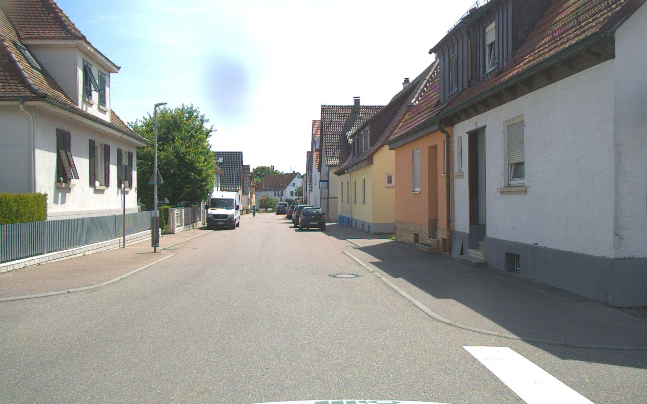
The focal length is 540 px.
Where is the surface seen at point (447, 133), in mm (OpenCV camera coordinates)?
(3299, -1732, 15115)

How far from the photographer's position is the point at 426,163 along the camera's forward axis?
699 inches

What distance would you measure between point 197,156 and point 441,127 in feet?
80.0

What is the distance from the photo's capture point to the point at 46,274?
39.6 feet

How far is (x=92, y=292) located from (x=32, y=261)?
181 inches

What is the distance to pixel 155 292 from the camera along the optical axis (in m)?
9.84

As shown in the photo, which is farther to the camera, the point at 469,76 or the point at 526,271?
the point at 469,76

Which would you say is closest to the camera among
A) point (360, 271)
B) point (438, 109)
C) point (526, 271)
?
point (526, 271)

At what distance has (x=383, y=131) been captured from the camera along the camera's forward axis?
32108 millimetres

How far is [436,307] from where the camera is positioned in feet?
27.1

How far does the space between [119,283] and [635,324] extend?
29.8 feet

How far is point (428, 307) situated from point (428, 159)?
32.6ft

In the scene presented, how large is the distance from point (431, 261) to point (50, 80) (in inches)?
577

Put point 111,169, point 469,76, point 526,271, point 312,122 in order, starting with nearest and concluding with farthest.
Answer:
point 526,271, point 469,76, point 111,169, point 312,122

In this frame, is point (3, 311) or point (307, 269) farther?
point (307, 269)

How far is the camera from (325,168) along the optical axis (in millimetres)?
55326

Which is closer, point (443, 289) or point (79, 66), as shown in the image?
point (443, 289)

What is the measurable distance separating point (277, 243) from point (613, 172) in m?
15.9

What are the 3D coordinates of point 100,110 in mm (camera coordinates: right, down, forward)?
(-9320, -3445, 22246)

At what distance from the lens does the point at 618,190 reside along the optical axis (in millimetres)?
7896

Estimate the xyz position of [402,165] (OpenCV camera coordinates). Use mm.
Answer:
(2877, -1249, 21344)

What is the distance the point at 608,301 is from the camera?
8.06 meters

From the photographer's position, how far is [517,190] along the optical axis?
36.5ft
